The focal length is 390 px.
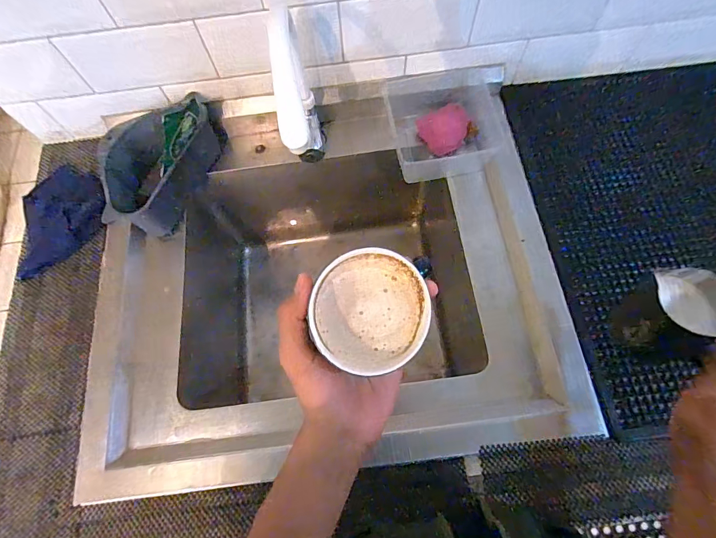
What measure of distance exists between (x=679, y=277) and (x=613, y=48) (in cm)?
49.5

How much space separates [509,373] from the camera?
55.4 cm

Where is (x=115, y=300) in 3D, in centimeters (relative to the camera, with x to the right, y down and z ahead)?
(-38.1, 4.9, 60.7)

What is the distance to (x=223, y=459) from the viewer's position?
1.708ft

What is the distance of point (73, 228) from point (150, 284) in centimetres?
15.1

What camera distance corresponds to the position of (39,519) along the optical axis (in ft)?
1.630

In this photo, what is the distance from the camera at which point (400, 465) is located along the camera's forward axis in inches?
19.69

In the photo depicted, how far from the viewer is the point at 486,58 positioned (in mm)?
660

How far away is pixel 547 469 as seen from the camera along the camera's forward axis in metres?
0.474

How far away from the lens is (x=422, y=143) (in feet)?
2.230

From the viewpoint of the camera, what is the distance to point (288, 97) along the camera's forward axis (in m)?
0.390

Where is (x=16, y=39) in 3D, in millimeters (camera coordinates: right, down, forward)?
(-464, -312, 525)

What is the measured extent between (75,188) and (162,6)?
0.328 m

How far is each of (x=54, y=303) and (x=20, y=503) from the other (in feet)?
0.884

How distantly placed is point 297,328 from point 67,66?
24.00 inches

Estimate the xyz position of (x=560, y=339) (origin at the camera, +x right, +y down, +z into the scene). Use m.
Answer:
(0.288, 0.101, 0.550)

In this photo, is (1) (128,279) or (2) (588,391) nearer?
(2) (588,391)

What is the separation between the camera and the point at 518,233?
23.55 inches

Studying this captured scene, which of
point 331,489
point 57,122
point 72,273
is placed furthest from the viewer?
point 57,122

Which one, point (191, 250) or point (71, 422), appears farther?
point (191, 250)

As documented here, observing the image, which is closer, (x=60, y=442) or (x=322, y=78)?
(x=60, y=442)

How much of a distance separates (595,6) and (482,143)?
25.1 centimetres

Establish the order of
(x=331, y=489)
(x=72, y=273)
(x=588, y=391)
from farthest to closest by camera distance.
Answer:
(x=72, y=273)
(x=588, y=391)
(x=331, y=489)
